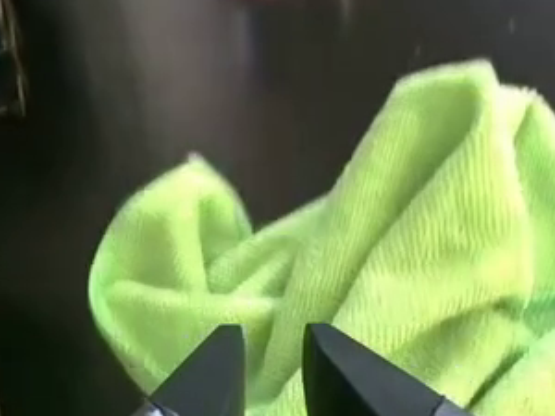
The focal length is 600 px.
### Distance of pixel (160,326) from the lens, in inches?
7.5

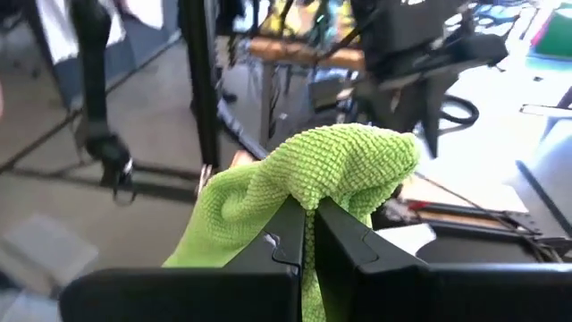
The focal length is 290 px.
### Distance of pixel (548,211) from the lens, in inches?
74.4

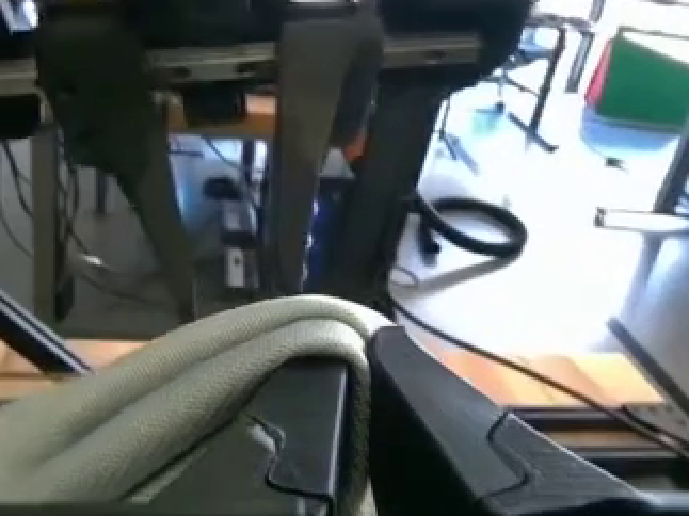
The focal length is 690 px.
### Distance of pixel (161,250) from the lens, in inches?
7.2

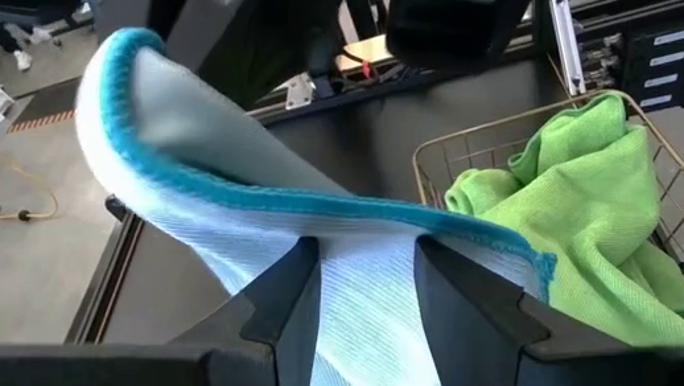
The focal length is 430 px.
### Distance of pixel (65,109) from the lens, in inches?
127.4

